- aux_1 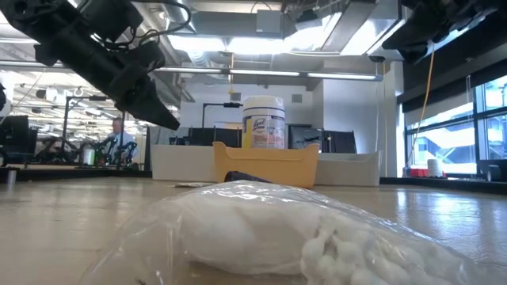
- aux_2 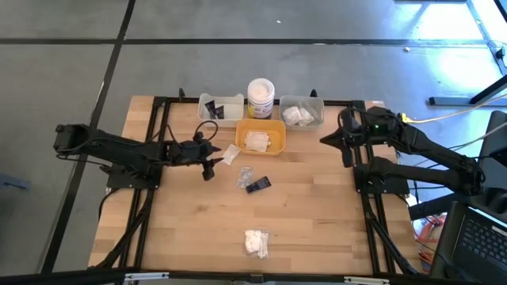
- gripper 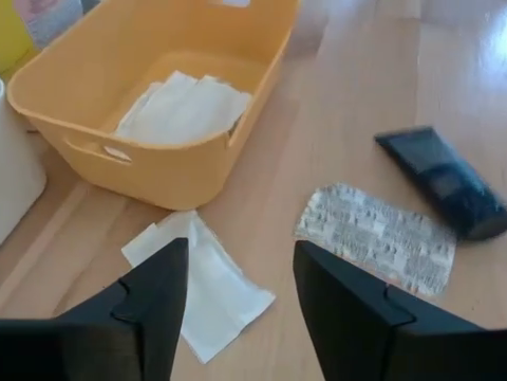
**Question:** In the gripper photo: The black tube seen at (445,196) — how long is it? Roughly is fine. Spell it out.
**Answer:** Ten centimetres

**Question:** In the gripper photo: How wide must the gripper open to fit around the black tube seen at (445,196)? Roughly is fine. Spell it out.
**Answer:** Four centimetres

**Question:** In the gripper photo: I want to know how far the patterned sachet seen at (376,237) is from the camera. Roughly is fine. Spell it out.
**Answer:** Twenty-two centimetres

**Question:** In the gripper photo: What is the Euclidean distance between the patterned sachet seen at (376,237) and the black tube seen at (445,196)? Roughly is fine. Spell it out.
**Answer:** Five centimetres

